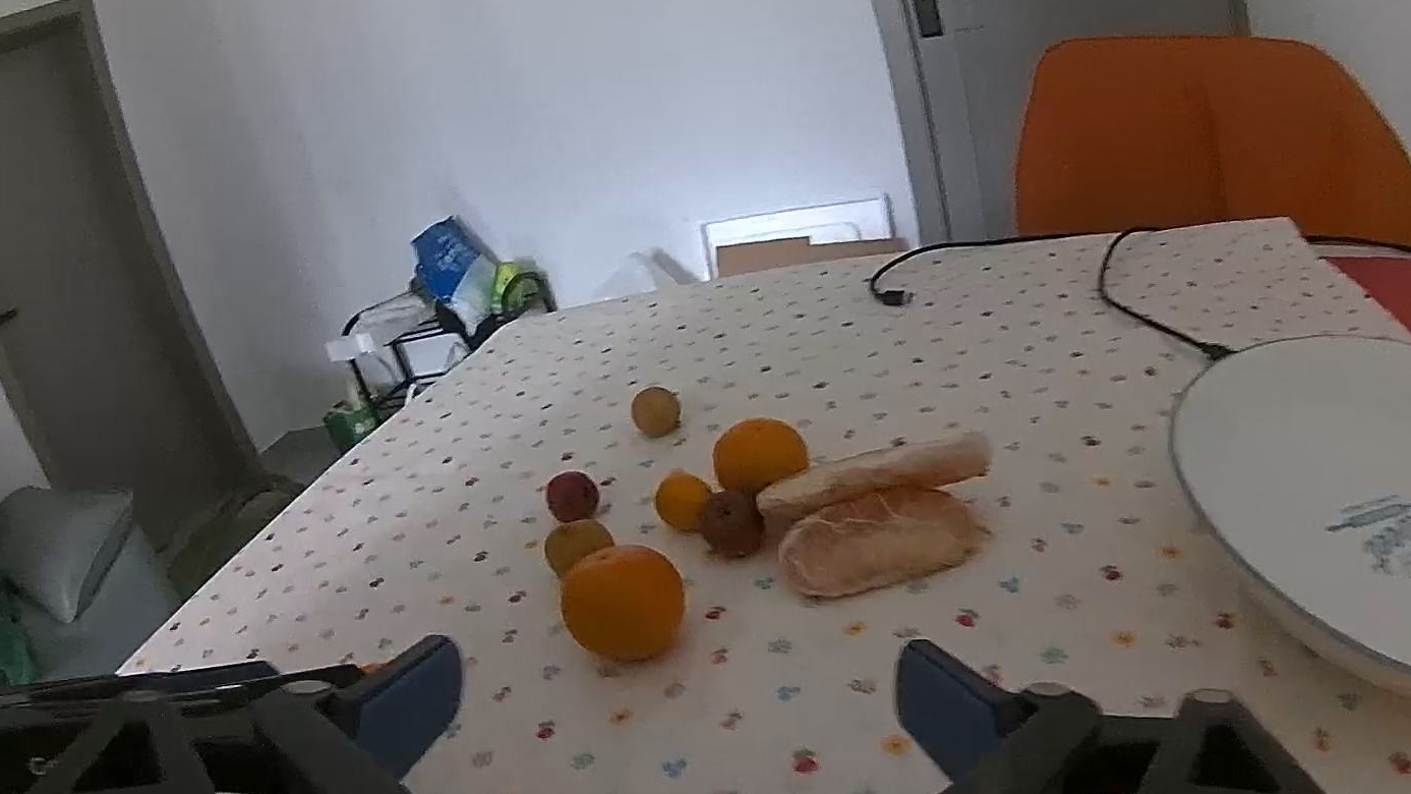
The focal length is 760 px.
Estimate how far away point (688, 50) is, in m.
1.575
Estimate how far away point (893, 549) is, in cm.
25.1
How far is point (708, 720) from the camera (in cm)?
21.9
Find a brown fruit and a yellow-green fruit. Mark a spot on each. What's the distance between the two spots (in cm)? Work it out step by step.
Brown fruit: pixel (730, 523), depth ≈ 28.1 cm
Yellow-green fruit: pixel (572, 532), depth ≈ 29.6 cm
Difference across the image ≈ 6.1 cm
Depth difference = 29.6 - 28.1 = 1.5 cm
Straight-line distance = √(difference across the image² + depth difference²) = √(6.1² + 1.5²) = 6.3 cm
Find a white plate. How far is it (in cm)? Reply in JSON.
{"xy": [1324, 455], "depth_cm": 21.5}
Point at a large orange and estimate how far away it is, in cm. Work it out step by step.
Pixel: (623, 598)
Opposite edges: (561, 603), (684, 603)
Span in pixels = 684 - 561 = 123 px
Actual span ≈ 4.1 cm
Distance from the camera = focal length × actual span / span in pixels = 760 × 4.1 / 123 = 25.3 cm
